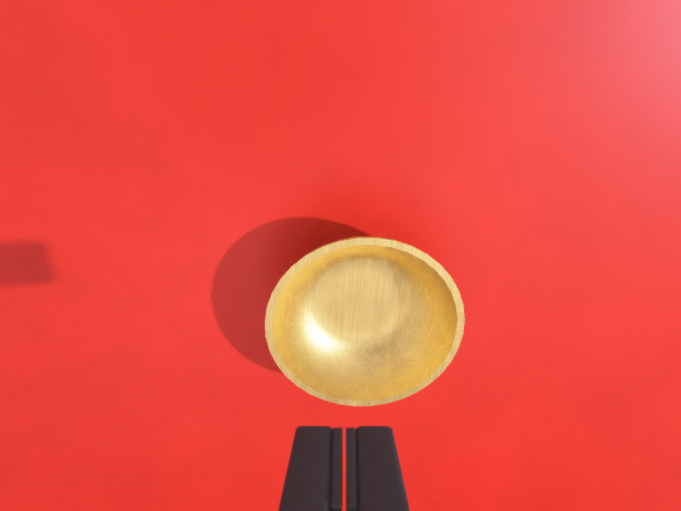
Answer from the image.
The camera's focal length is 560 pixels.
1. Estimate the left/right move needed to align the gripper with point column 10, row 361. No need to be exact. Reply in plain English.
The lateral offset of point column 10, row 361 from the gripper fingertips is 6 inches to the left.
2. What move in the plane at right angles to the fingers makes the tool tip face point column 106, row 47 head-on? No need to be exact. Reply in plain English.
You point straight at point column 106, row 47 after moving 3 inches to the left and 3 inches up.
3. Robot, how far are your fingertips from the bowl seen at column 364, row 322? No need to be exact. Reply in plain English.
The separation between the fingertips and the bowl measures 5 inches.
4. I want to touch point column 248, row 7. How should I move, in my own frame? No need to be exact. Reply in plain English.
Measured from the fingertips in the gripper frame, point column 248, row 7 lies 1 inch to the left, 4 inches up and 5 inches forward.
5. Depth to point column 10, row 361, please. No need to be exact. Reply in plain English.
Point column 10, row 361 sits 10 inches from the camera.
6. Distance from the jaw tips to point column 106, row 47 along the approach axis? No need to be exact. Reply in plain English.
The approach-axis offset between the TCP and point column 106, row 47 is 5 inches.
